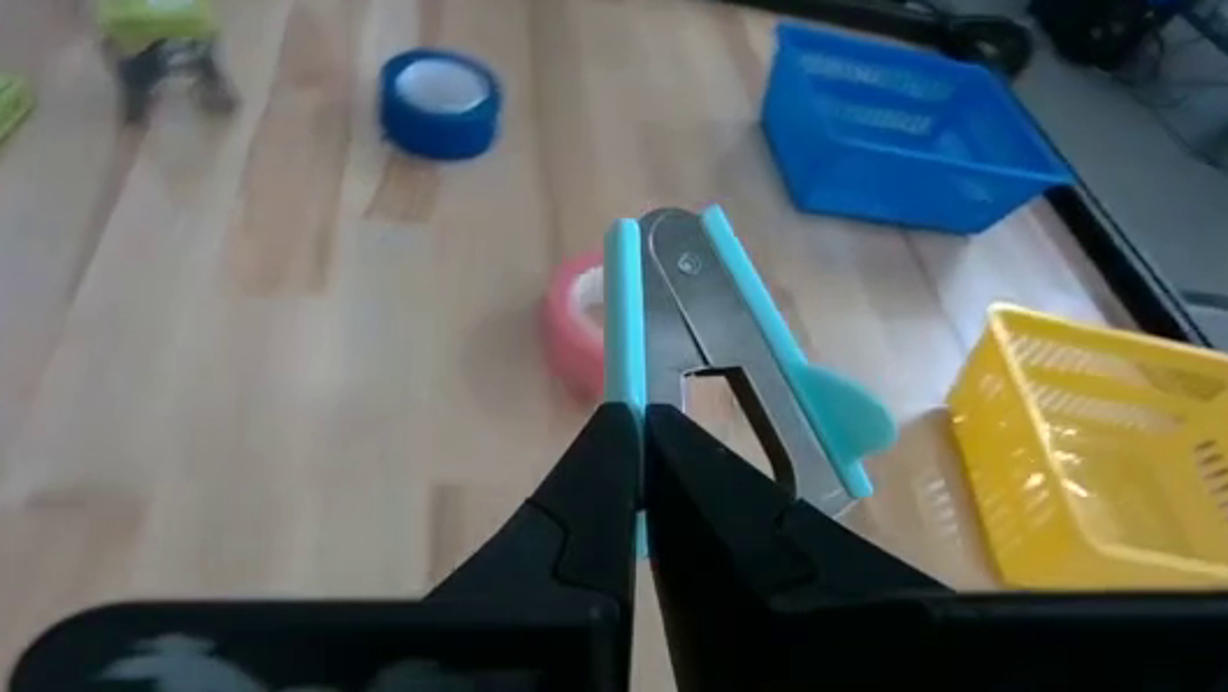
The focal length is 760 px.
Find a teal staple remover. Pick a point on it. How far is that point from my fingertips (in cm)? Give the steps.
Where the fingertips would meet: at (652, 445), depth ≈ 10.9 cm
Teal staple remover: at (695, 323), depth ≈ 12.7 cm
Ahead = object depth - fingertip depth = 12.7 - 10.9 = 1.8 cm
Right of the fingertips ≈ 0.9 cm
Down from the fingertips ≈ -1.7 cm
Total distance = sqrt(ahead^2 + right^2 + down^2) = sqrt(1.8^2 + 0.9^2 + (-1.7)^2) = 2.6 cm
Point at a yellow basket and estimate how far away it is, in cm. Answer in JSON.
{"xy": [1145, 447], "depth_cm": 36.2}
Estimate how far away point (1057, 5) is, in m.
3.037
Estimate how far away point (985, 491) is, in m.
0.312
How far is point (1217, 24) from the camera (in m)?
3.007
